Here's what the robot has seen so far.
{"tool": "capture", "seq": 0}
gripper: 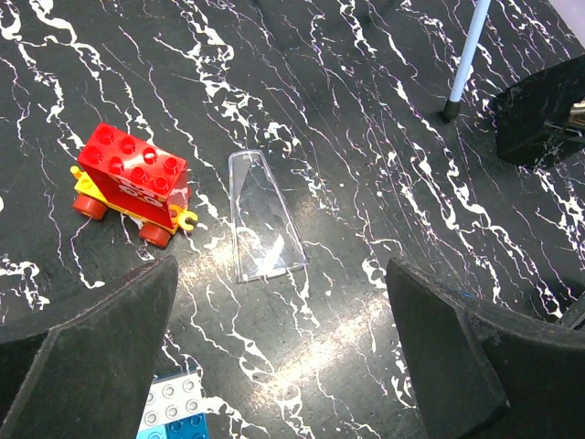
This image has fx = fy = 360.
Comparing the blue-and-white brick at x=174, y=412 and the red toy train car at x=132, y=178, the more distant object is the blue-and-white brick.
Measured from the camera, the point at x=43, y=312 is 8.7 centimeters away.
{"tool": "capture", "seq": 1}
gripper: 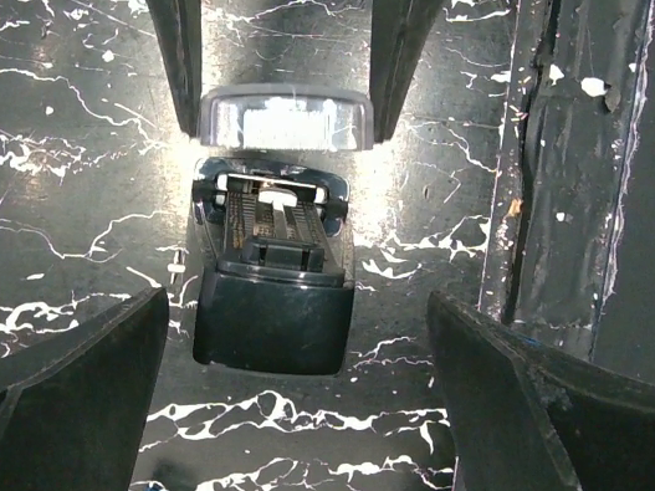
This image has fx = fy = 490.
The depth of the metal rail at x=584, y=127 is 34.2 centimeters.
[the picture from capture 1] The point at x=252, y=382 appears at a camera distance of 32.1 centimeters.
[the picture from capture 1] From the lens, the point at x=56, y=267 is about 29.5 centimeters away.
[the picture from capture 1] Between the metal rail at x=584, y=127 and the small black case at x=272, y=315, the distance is 31.2 centimeters.
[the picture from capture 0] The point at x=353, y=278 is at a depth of 39.5 centimeters.
